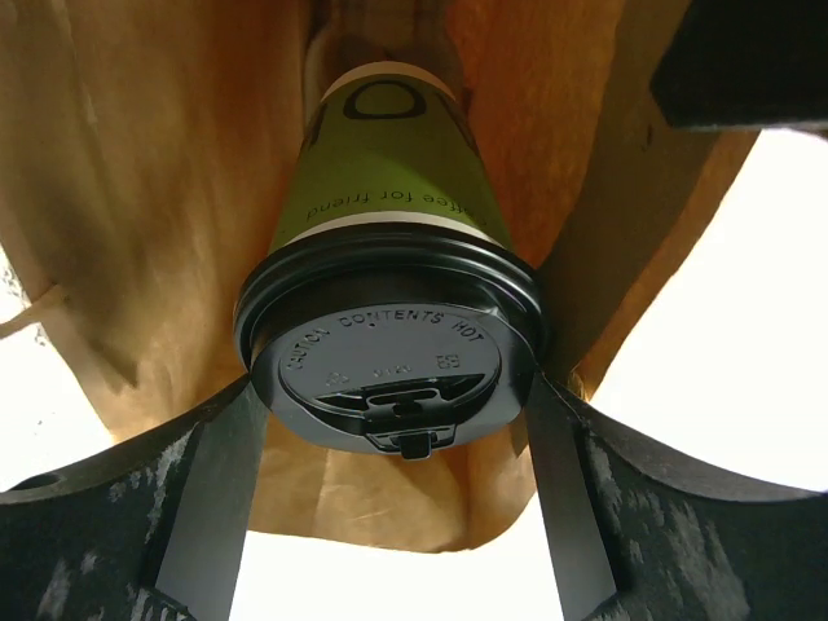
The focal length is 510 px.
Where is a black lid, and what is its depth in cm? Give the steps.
Location: (390, 337)
Opposite edges: (236, 321), (539, 355)
Size in pixels = √((539 - 236)² + (355 - 321)²) = 305 px
Physical size ≈ 7.5 cm
Depth = focal length · physical size / size in pixels = 510 · 7.5 / 305 = 12.5 cm
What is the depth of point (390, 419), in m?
0.14
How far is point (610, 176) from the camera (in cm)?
12.0
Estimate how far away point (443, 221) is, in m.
0.12
